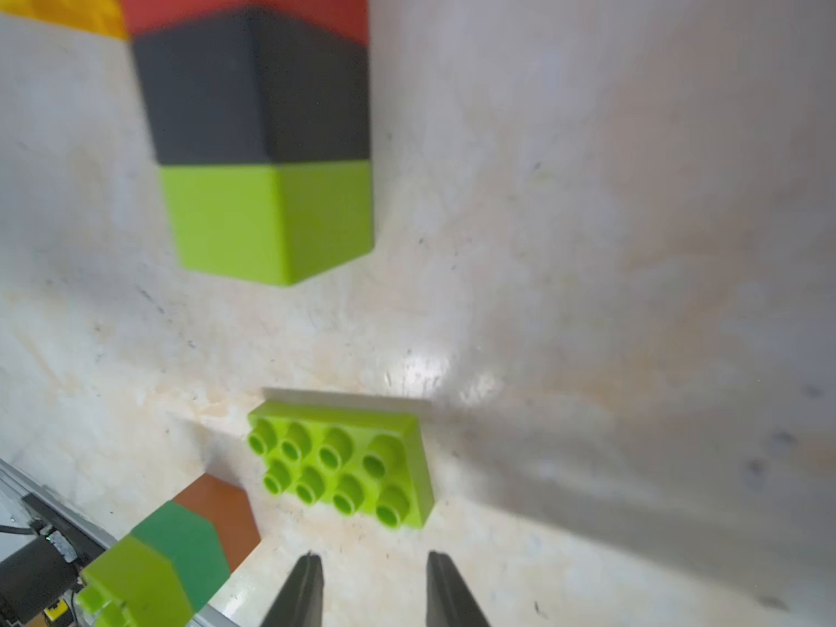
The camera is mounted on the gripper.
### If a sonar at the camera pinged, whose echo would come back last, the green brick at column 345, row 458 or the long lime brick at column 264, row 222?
the green brick

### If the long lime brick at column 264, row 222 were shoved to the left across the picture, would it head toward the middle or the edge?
the edge

